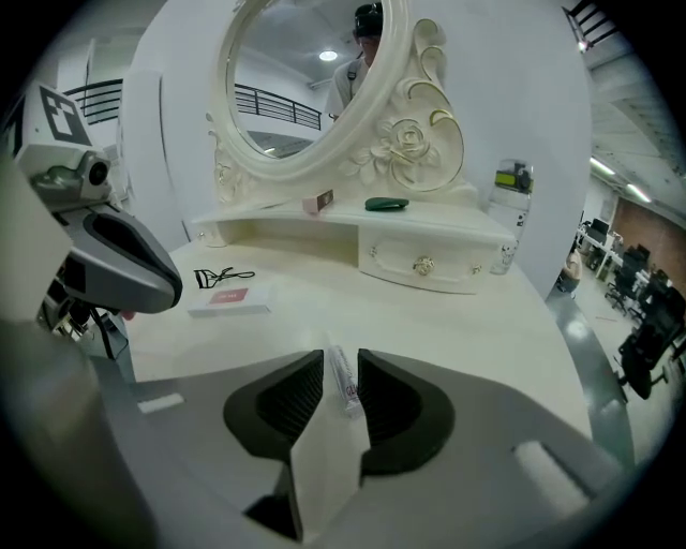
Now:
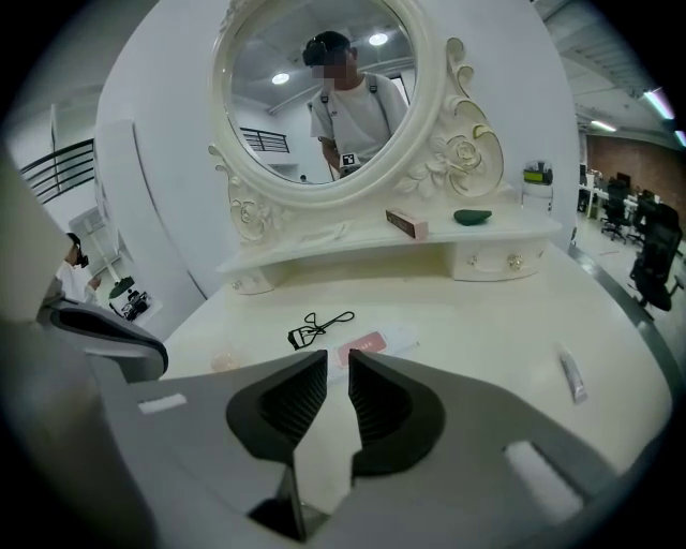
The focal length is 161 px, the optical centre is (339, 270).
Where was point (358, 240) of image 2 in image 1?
[276, 211]
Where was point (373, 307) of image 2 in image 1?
[272, 273]
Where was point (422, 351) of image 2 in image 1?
[269, 317]
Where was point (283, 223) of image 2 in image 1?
[249, 190]
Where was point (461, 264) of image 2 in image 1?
[363, 254]
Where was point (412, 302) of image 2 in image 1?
[303, 278]
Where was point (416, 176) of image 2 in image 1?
[358, 160]
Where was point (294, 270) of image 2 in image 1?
[251, 235]
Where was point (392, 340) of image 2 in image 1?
[251, 297]
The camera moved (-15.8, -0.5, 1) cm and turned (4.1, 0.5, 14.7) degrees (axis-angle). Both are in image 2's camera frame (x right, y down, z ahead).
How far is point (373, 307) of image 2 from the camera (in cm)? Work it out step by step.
In image 1: (272, 273)
Lens distortion: small
Corrected for the turn = (272, 273) rotated by (-4.1, -0.5, -14.7) degrees = (274, 302)
Shift in x = 274 - 373 = -99 px
Pixels from centre = 274 - 339 = -65 px
Depth = (focal length * move right - pixels from centre * move ahead) / shift = (161 * (-15.8) - (-65) * 1) / (-99) = (-2543.8 - (-65)) / (-99) = -2478.8 / (-99) = 25.0 cm
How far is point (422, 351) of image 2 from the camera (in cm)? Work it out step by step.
In image 1: (269, 317)
Lens distortion: too large to triangulate
Estimated depth ≈ 15.9 cm
